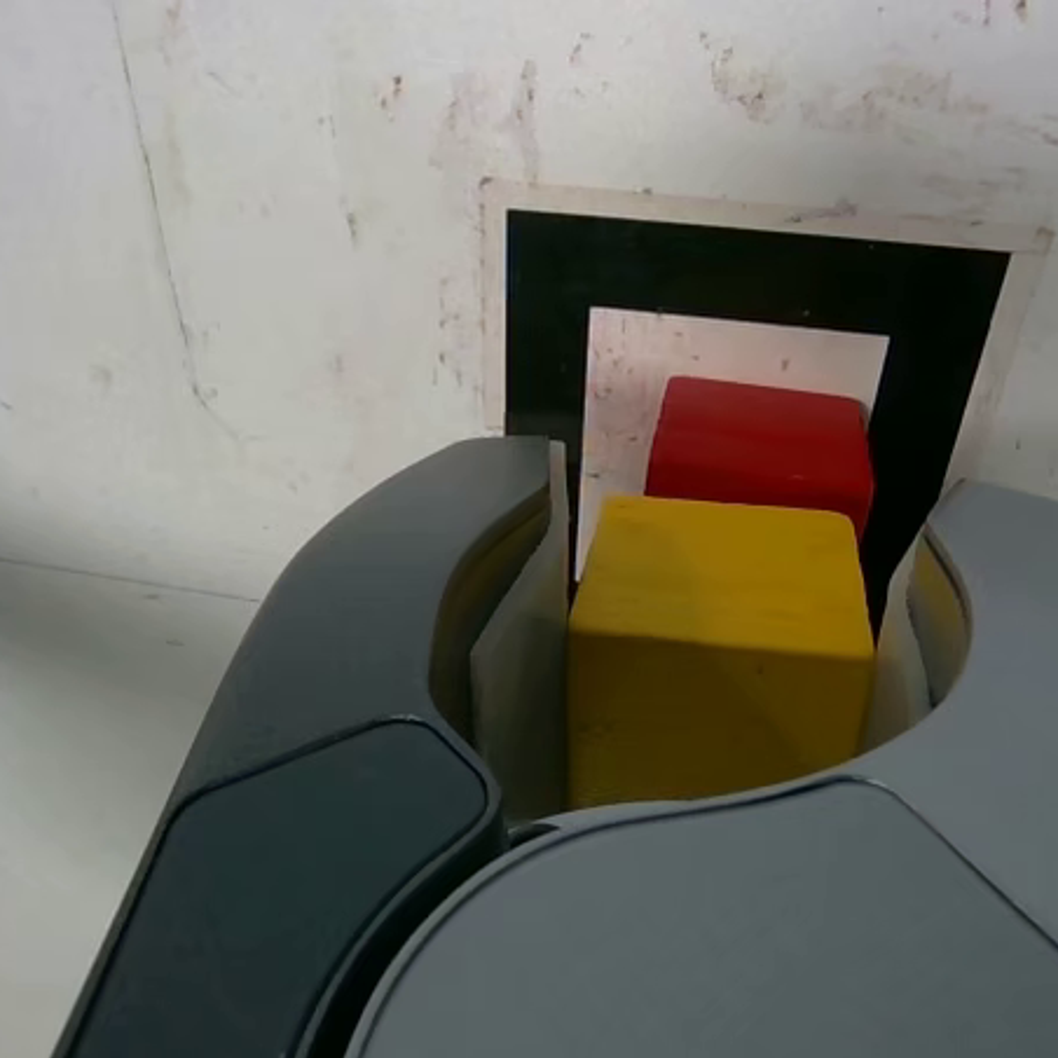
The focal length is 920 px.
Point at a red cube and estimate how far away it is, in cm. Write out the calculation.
Location: (736, 443)
Endpoints: (657, 428), (871, 471)
Size in pixels = sqrt((871 - 657)**2 + (471 - 428)**2) = 218 px
Physical size ~ 3.9 cm
Depth = focal length * physical size / size in pixels = 920 * 3.9 / 218 = 16.5 cm
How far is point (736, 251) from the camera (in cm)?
17.8
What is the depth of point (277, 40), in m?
0.174
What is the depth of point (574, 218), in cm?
18.1
